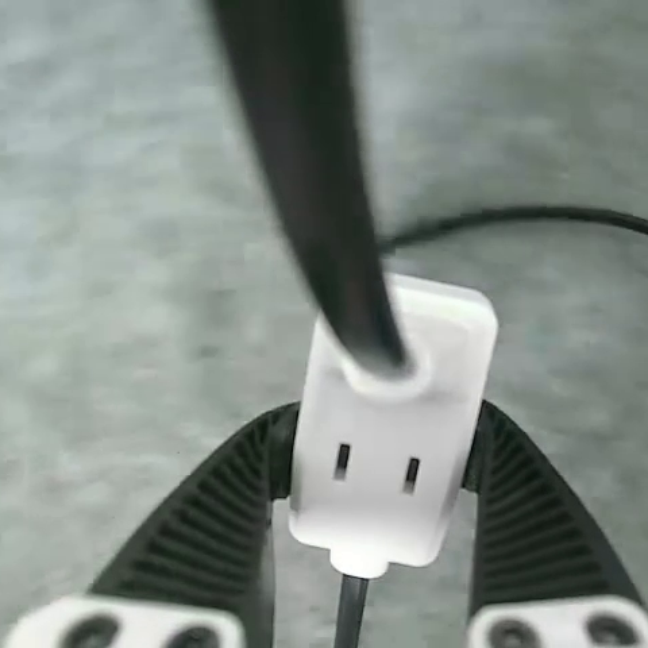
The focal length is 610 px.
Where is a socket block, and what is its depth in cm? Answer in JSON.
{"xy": [393, 461], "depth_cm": 11.5}
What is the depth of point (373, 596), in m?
0.195
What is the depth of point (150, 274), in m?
0.177
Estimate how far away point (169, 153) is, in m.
0.171
